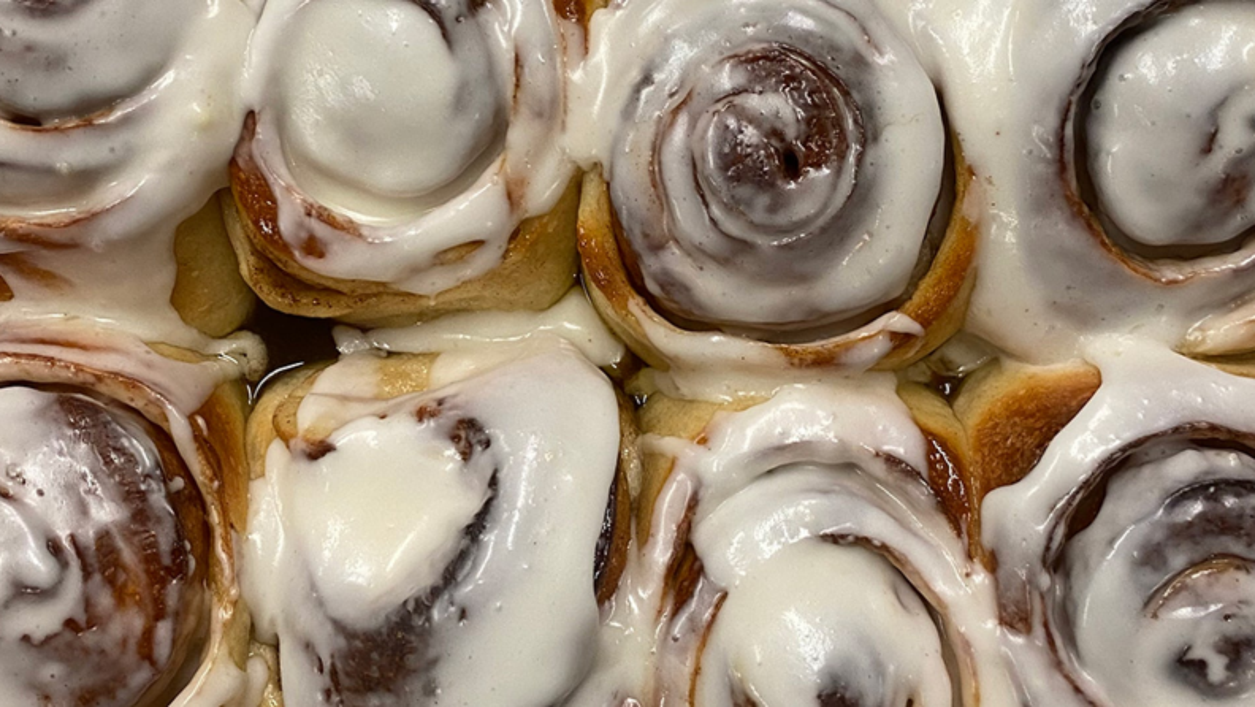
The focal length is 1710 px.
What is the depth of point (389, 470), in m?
0.346
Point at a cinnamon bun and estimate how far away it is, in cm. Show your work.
Position in the image: (802, 558)
Endpoints: (644, 489), (995, 644)
Size in pixels = √((995 − 644)² + (644 − 489)²) = 384 px
Actual size ≈ 7.8 cm
Distance from the camera = focal length × actual size ÷ size in pixels = 1710 × 7.8 ÷ 384 = 34.7 cm
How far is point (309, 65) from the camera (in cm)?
34.7
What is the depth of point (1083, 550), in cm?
34.0
